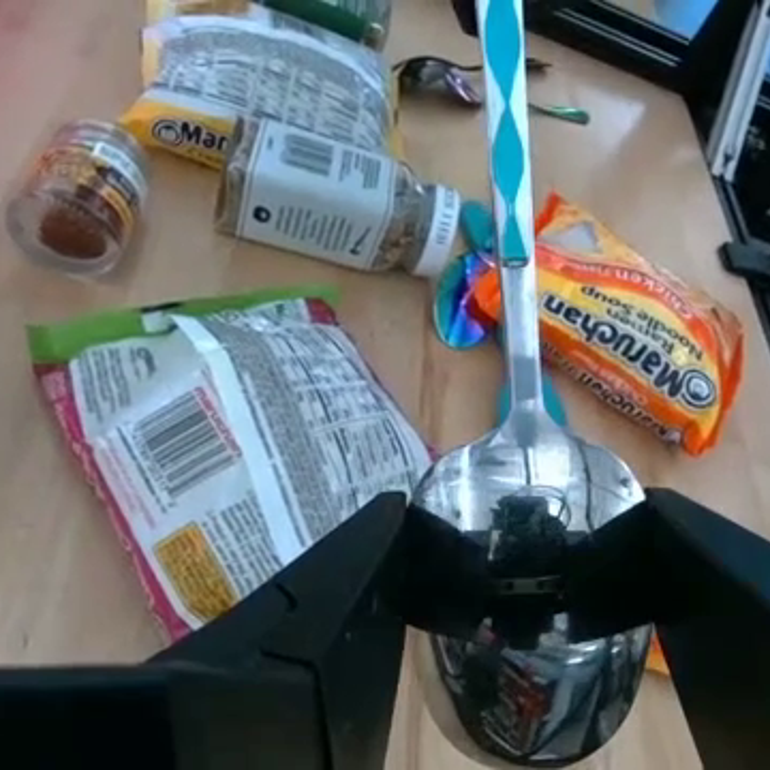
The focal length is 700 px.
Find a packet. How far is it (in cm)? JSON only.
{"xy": [238, 430], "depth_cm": 22.1}
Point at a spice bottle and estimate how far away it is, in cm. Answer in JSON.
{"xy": [324, 199], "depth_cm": 30.4}
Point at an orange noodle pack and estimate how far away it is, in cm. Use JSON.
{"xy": [642, 334], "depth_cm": 33.6}
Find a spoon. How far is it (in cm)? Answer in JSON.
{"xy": [531, 687], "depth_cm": 9.4}
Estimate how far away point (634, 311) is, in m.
0.345
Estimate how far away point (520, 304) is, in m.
0.103
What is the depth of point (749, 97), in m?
0.547
